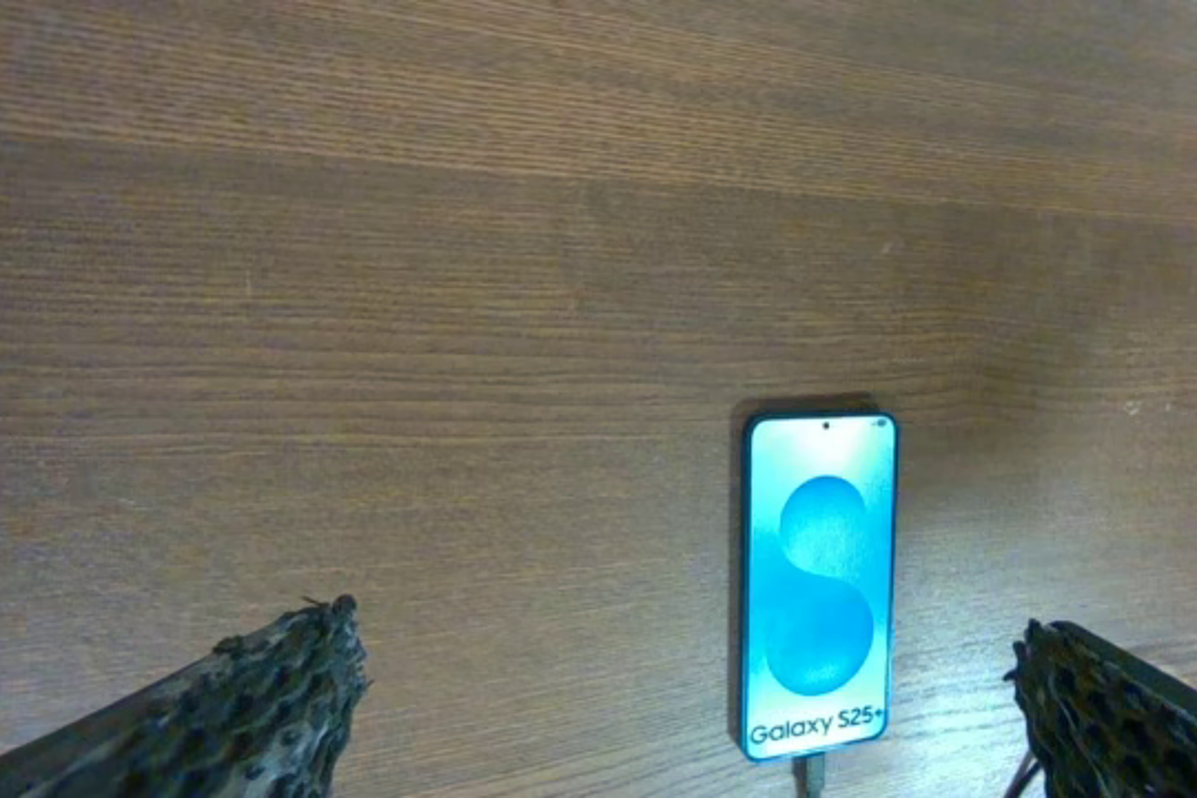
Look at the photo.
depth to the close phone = 32.1 cm.
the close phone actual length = 15.8 cm.
